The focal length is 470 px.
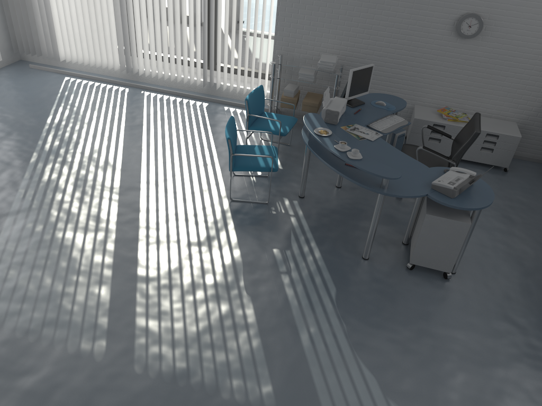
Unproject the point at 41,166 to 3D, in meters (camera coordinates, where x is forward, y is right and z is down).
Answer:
(4.99, -2.44, -0.39)

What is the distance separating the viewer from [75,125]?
581 cm

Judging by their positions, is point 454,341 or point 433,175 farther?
point 433,175

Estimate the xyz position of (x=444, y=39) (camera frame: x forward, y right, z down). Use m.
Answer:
(5.53, 2.04, -1.93)

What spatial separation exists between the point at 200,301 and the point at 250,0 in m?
4.10

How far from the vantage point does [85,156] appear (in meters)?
5.23

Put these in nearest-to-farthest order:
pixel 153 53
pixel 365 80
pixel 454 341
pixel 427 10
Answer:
pixel 454 341
pixel 365 80
pixel 427 10
pixel 153 53

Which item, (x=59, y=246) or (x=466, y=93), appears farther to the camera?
(x=466, y=93)

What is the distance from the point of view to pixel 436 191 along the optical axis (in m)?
3.78

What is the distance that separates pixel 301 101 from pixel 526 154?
2971 mm

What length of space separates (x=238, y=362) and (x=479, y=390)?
164 cm

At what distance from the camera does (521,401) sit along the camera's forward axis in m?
3.13

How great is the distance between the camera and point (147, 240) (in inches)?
164

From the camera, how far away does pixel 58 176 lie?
4.87 m

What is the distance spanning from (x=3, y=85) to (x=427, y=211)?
19.8 feet

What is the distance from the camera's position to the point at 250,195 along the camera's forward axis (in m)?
4.86

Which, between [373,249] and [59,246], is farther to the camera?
[373,249]

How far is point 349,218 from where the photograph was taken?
467cm

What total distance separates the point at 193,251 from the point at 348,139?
1.75 meters

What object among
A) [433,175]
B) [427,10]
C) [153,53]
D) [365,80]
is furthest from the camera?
[153,53]

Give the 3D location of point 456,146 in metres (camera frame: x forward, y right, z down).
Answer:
(4.66, 1.84, -0.56)

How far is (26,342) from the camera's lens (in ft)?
10.5

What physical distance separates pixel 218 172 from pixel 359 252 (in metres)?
1.84
